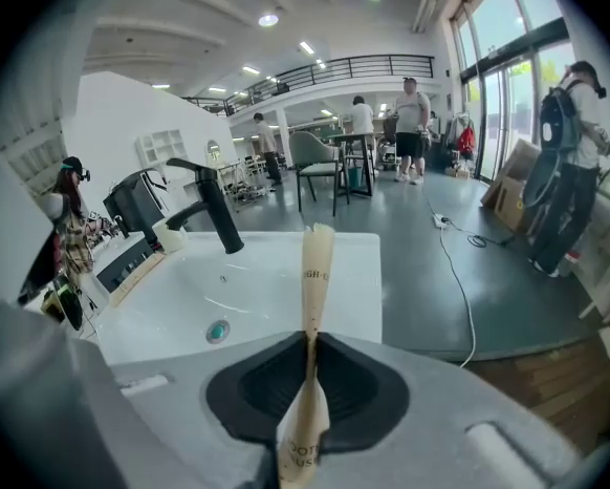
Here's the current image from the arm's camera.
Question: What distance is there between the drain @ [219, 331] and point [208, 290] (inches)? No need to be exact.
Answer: 4 inches

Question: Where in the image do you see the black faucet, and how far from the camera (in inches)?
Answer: [215, 206], 11 inches

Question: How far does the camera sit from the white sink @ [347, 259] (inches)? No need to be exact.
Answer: 10 inches

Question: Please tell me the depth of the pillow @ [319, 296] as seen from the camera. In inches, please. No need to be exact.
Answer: no pillow in this image

